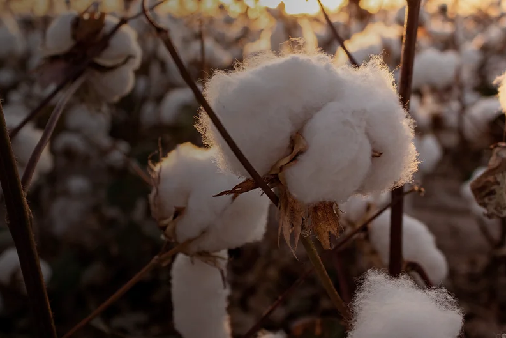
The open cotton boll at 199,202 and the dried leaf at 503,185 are 5.3 in apart.
